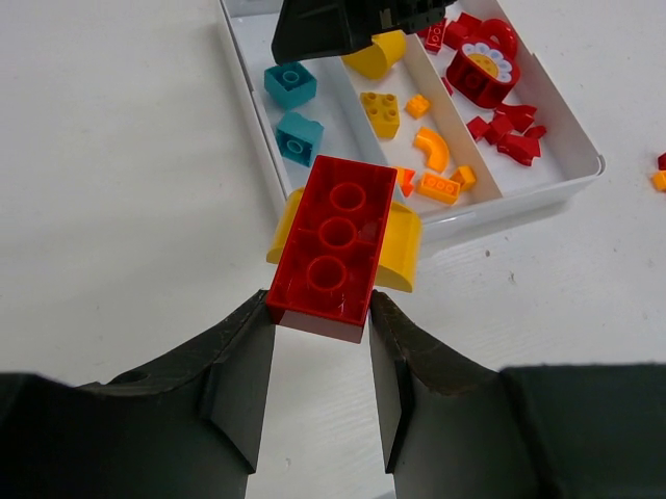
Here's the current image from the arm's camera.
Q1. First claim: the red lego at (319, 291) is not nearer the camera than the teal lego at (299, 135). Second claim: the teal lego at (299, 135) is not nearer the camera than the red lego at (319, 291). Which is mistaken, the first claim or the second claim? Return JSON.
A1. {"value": "the first claim"}

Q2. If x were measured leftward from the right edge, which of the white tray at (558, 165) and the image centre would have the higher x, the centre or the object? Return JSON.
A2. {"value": "the centre"}

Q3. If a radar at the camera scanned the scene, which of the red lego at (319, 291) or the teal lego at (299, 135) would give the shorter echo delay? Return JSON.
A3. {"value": "the red lego"}

